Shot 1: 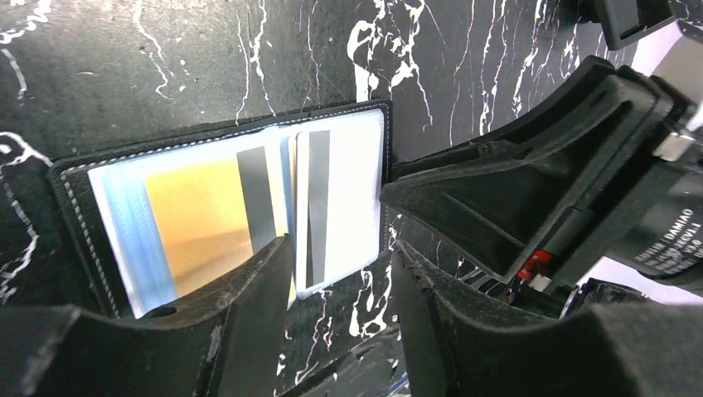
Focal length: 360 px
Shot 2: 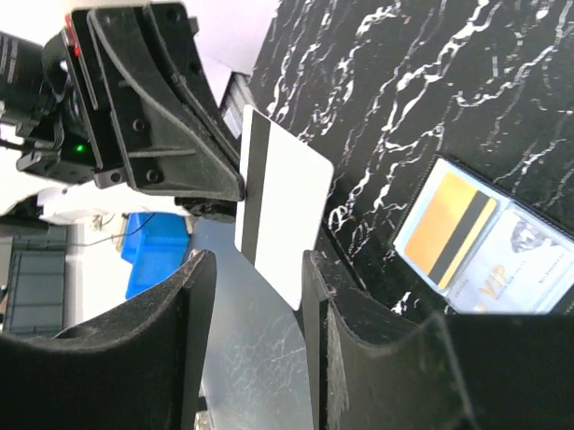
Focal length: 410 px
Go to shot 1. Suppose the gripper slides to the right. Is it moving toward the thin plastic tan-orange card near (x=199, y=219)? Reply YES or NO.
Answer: NO.
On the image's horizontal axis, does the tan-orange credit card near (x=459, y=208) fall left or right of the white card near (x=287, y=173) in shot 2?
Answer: right
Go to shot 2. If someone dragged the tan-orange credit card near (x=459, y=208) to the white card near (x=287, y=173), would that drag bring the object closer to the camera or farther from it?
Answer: closer
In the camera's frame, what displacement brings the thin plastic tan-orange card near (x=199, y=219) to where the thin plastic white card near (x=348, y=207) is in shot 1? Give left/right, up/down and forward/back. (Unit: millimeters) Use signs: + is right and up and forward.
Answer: (62, 4, 49)
